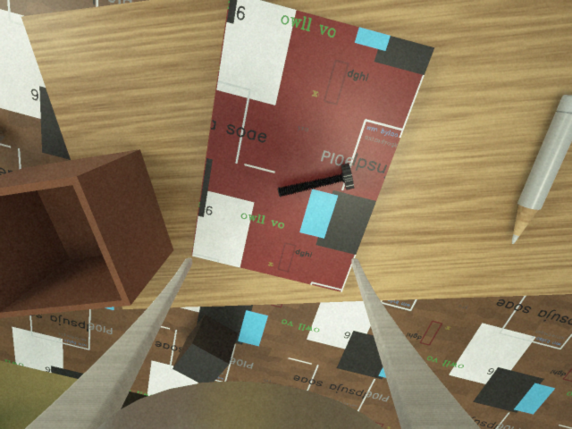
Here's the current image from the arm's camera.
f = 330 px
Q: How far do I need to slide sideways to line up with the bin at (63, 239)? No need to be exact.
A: Left: 20 centimetres.
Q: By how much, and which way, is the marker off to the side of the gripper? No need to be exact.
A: Right: 19 centimetres.
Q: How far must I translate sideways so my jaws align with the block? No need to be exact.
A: Left: 7 centimetres.
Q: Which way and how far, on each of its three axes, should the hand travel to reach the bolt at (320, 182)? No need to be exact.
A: Right: 3 centimetres / up: 1 centimetre / forward: 9 centimetres.
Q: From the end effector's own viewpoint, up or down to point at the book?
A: Up.
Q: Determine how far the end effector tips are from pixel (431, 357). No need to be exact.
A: 26 centimetres.
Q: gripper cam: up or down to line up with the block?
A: Down.
